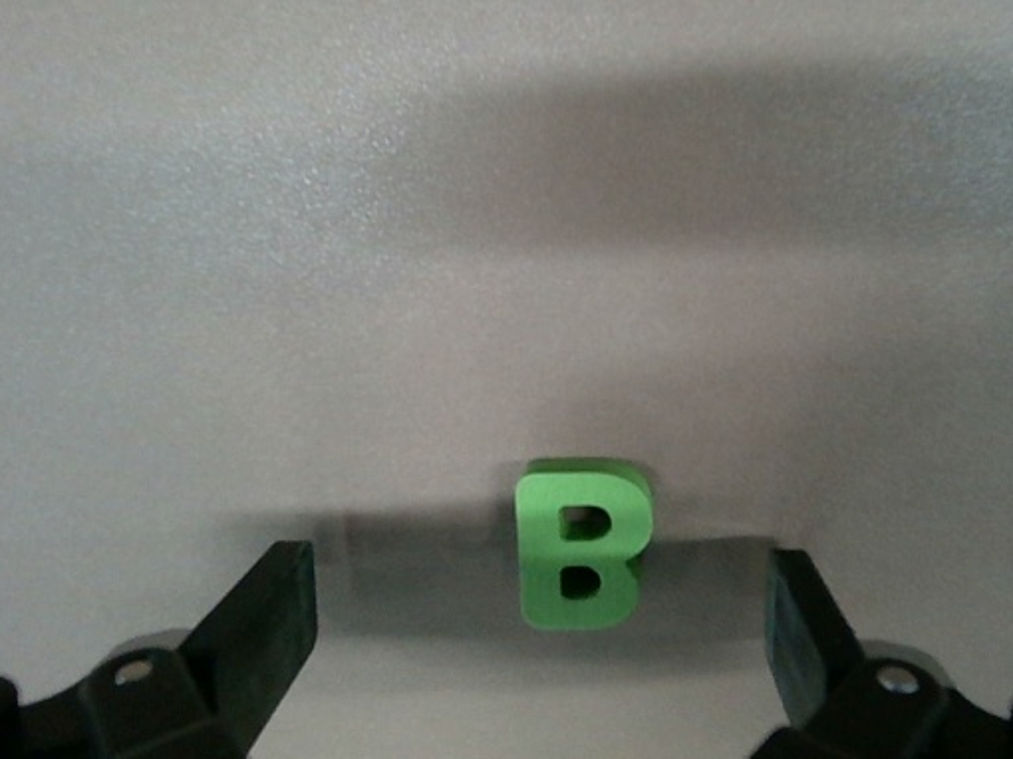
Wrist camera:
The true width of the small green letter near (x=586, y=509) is 0.023 meters.
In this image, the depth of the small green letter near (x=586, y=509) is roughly 0.146 meters.
